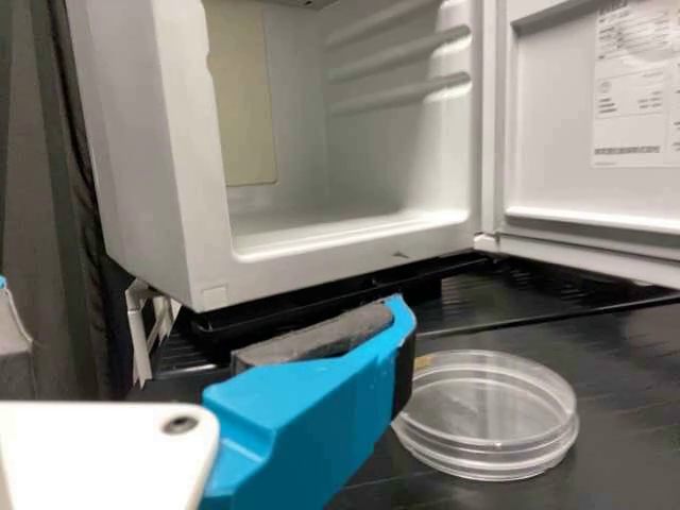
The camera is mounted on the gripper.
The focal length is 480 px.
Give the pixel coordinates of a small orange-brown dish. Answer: The camera can't see the small orange-brown dish from here.
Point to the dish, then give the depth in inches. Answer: (489, 415), 10.0 inches
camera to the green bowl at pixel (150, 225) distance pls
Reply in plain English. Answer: I don't see any green bowl in this image.
